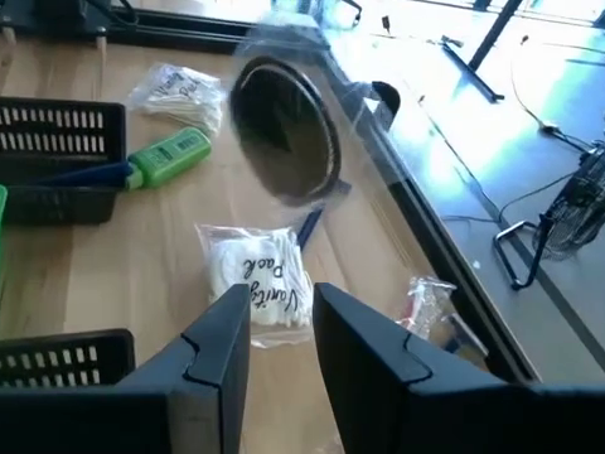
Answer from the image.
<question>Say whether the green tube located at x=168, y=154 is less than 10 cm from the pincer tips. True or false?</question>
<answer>False.</answer>
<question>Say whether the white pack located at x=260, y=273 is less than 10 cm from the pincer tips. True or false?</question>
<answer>False.</answer>
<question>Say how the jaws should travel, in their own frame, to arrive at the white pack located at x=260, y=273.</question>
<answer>Left: 0.2 cm, down: 8.6 cm, forward: 18.1 cm.</answer>
